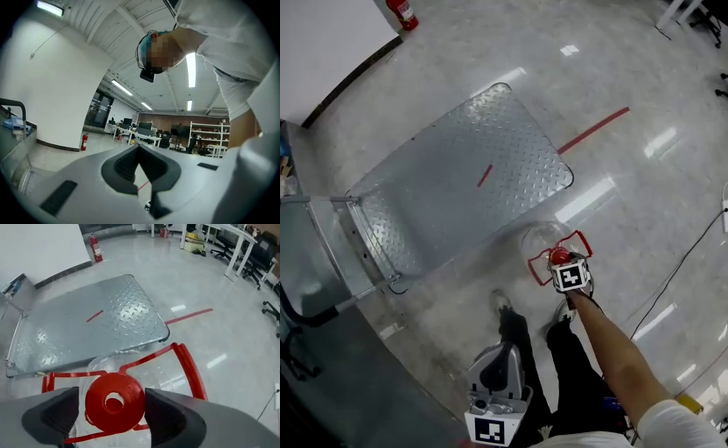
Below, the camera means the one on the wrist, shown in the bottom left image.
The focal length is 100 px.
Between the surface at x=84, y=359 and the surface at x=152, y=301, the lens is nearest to the surface at x=84, y=359.
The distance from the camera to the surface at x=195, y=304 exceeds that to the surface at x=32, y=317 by 37.7 cm.
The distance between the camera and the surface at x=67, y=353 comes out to 41.8 cm.
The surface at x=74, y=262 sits 111.0 cm from the camera.
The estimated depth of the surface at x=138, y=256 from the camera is 141.7 cm.
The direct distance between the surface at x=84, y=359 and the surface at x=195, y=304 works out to 97.9 cm.
